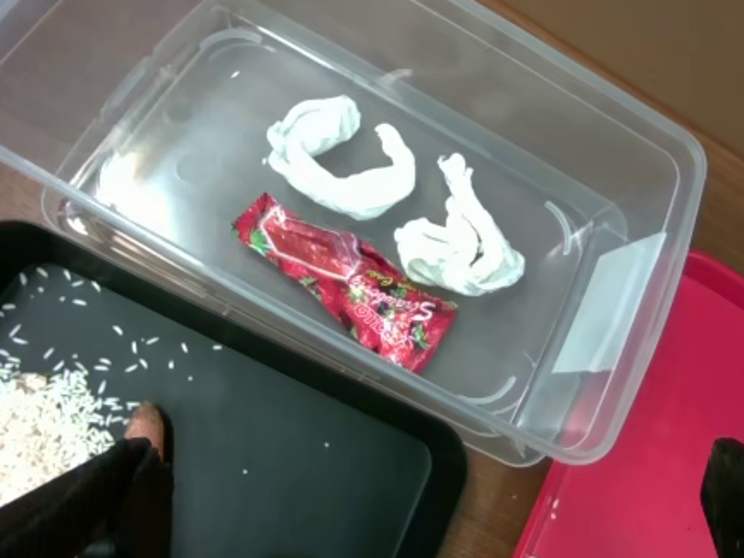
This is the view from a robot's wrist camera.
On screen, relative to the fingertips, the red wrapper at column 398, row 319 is higher.
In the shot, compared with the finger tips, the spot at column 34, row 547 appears lower.
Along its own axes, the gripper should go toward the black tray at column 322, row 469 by 6.2 centimeters left and 16.1 centimeters down.
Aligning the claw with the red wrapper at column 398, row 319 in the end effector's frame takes 2.1 centimeters left and 9.5 centimeters down.
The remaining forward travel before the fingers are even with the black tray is 15.6 centimeters.
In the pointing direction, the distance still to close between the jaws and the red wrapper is 20.6 centimeters.
